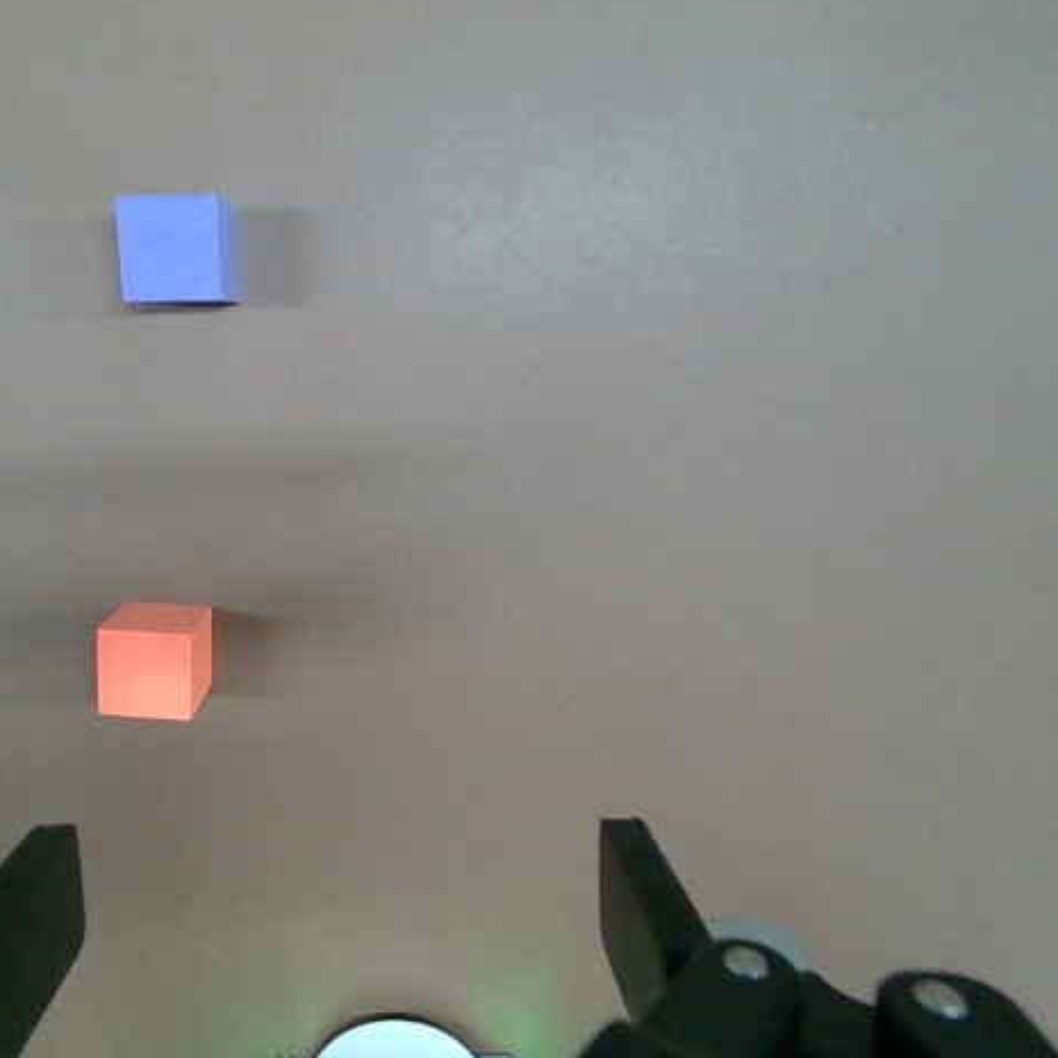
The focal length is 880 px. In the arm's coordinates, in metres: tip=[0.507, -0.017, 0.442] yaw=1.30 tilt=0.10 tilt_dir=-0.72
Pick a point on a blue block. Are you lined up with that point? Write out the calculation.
Blue block: pixel (178, 237)
Spot straight below the gripper: (404, 469)
Offset right in the picture ~ -0.128 m
Offset up in the picture ~ 0.147 m
Picture right, in the arm's axes = (cos(yaw), sin(yaw)) = (cos(1.30), sin(1.30)) = (0.267, 0.964)
Picture up, in the arm's axes = (-sin(yaw), cos(yaw)) = (-0.964, 0.267)
Move = offset right * picture right + offset up * picture up = -0.128 * (0.267, 0.964) + 0.147 * (-0.964, 0.267) = (-0.176, -0.084) m
Goal = tip + move = (0.507, -0.017) + (-0.176, -0.084) = (0.331, -0.101) m
Length of the move = sqrt((-0.176)**2 + (-0.084)**2) = 0.195 m
Lined up (within 0.02 m)? 0.195 >= 0.02, so no
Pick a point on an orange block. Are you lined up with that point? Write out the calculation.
Orange block: pixel (153, 647)
Spot straight below the gripper: (404, 469)
Offset right in the picture ~ -0.163 m
Offset up in the picture ~ -0.108 m
Picture right, in the arm's axes = (cos(yaw), sin(yaw)) = (cos(1.30), sin(1.30)) = (0.267, 0.964)
Picture up, in the arm's axes = (-sin(yaw), cos(yaw)) = (-0.964, 0.267)
Move = offset right * picture right + offset up * picture up = -0.163 * (0.267, 0.964) + (-0.108) * (-0.964, 0.267) = (0.061, -0.186) m
Goal = tip + move = (0.507, -0.017) + (0.061, -0.186) = (0.568, -0.203) m
Length of the move = sqrt(0.061**2 + (-0.186)**2) = 0.196 m
Lined up (within 0.02 m)? 0.196 >= 0.02, so no
